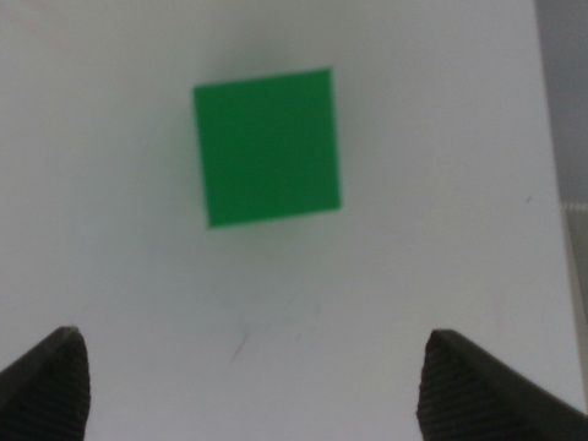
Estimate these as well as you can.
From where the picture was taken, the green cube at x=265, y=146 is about 19.7 centimeters away.
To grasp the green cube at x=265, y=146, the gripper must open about 5.3 centimeters.
